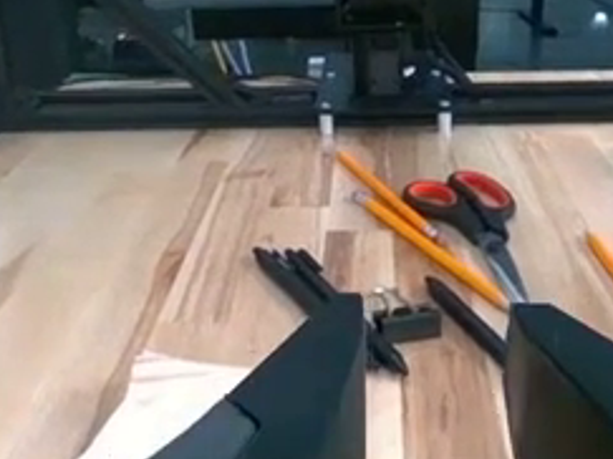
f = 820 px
Q1. depth of the spot at column 8, row 170 relative to the spot at column 301, row 215, how much more
In inches, please. Leave out the unit.
A1. 4.3

Q2. depth of the spot at column 114, row 21 relative to the spot at column 122, row 387, how much more
In inches, please. Leave out the unit.
A2. 13.7

Q3. Can you tell how far the spot at column 271, row 119 is from the camera, in inches? Leave out the unit.
A3. 29.4

Q4. What depth would a depth sensor at the camera report for the spot at column 515, row 76, in inches? Leave out the unit.
A4. 32.2

